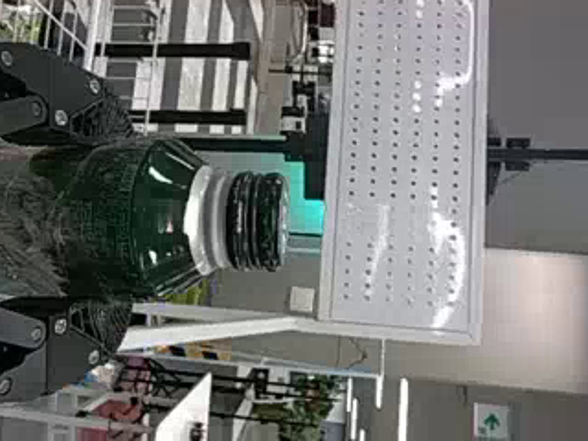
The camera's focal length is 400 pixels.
depth check: the spot at [425, 212] beyond the spot at [212, 142]?
1. No 2. Yes
Answer:
1
Measure the straight-line distance from the spot at [399, 219] to the spot at [416, 92].
1. 9 inches 2. 6 inches
Answer:
2
Distance from camera to the spot at [309, 237]: does it exceed 100 inches?
1. Yes 2. No
Answer:
2
The spot at [416, 92] — depth?
1. 5 inches 2. 20 inches 3. 10 inches 4. 40 inches
Answer:
2
which one is more distant the spot at [399, 219] or the spot at [245, 142]
1. the spot at [399, 219] 2. the spot at [245, 142]
Answer:
2
How far off is the spot at [351, 78] from whoever took this picture?
1. 20 inches 2. 11 inches
Answer:
1
How long would a straight line from the spot at [212, 142] to the spot at [309, 237] be?
1. 19 inches 2. 35 inches
Answer:
2
